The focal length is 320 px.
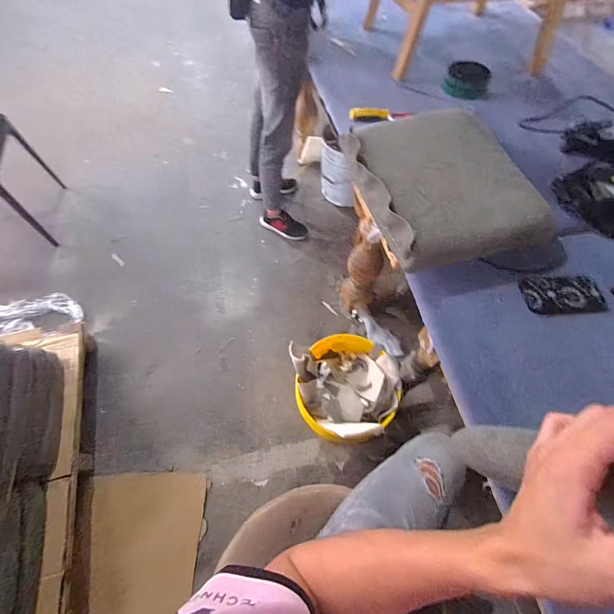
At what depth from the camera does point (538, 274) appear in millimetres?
673

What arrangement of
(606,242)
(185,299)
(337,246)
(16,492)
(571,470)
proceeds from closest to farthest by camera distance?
(571,470)
(606,242)
(16,492)
(185,299)
(337,246)

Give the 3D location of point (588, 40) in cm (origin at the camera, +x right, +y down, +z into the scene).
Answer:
(141.7, -134.3, 160.8)

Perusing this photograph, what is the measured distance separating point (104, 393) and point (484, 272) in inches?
54.70

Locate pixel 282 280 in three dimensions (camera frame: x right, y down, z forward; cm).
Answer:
(-11.4, -12.7, 150.8)

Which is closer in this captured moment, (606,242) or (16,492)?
(606,242)

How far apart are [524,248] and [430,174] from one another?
0.849ft

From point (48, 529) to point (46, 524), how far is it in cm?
1.7

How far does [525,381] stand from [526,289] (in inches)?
7.80

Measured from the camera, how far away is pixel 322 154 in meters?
1.66

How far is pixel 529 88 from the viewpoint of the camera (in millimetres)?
1106

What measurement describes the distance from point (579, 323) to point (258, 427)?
42.16 inches

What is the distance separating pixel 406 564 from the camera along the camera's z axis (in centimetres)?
28.1

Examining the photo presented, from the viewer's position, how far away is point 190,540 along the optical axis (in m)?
1.12

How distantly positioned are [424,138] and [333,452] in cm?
109.3

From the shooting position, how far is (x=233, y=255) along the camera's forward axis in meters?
1.62

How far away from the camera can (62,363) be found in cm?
122.1

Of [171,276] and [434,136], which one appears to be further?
[171,276]

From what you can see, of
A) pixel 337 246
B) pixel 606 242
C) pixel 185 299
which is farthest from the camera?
pixel 337 246

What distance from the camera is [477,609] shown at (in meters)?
0.62

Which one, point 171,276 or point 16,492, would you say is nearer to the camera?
point 16,492

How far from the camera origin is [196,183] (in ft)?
6.19

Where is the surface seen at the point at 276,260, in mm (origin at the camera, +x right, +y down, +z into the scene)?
(-154, -229, 1587)
